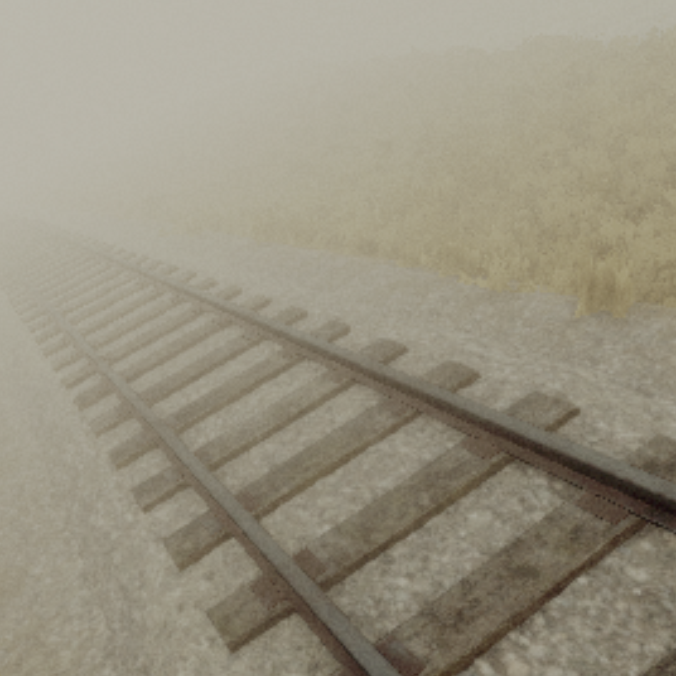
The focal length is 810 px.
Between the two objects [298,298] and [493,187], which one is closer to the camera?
[298,298]

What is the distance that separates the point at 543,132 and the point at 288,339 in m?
6.78

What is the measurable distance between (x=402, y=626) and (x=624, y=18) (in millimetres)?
22586

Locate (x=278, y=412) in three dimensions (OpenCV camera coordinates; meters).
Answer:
(-0.50, 0.60, 6.54)

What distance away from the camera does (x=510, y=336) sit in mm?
6664

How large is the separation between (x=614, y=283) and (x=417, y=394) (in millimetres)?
1929

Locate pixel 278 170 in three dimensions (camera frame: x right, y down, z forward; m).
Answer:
(-1.48, -4.03, 19.22)

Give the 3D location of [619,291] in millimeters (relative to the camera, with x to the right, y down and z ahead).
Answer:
(2095, -356, 6272)

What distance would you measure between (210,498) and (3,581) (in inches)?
77.4

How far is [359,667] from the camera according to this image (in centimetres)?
360

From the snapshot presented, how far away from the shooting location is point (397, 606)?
413cm

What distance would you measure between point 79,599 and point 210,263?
7.77 metres

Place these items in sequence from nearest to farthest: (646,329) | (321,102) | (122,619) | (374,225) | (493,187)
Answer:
(122,619) < (646,329) < (493,187) < (374,225) < (321,102)

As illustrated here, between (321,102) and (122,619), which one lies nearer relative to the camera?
(122,619)

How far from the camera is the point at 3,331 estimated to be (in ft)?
46.7

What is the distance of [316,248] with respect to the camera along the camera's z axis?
11.9m

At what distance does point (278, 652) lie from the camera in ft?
13.6

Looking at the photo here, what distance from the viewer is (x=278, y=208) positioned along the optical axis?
14.6 m

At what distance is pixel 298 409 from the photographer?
6437 millimetres

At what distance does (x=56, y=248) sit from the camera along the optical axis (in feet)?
66.8

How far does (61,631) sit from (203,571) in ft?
3.74

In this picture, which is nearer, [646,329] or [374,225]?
[646,329]

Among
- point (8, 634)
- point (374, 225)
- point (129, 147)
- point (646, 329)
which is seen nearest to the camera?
point (8, 634)
